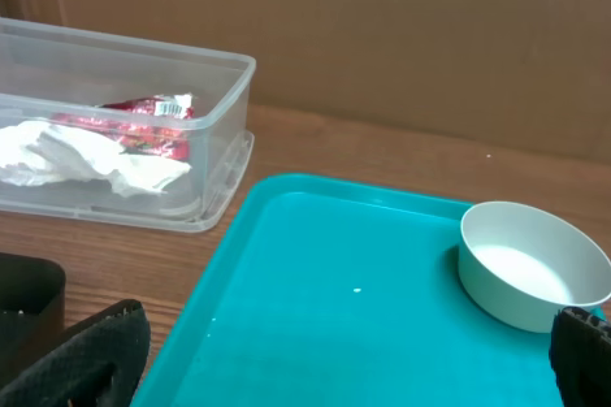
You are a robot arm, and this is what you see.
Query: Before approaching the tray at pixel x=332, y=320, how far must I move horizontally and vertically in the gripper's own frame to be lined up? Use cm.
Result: left 1.4 centimetres, then down 15.2 centimetres
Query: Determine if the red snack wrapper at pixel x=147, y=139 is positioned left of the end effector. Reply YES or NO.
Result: YES
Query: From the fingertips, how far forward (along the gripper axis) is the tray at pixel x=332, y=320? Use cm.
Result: 15.2 centimetres
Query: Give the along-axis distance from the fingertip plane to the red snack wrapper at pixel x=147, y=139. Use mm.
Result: 228 millimetres
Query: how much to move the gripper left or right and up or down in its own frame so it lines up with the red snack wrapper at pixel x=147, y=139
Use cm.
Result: left 15.6 centimetres, then down 4.5 centimetres
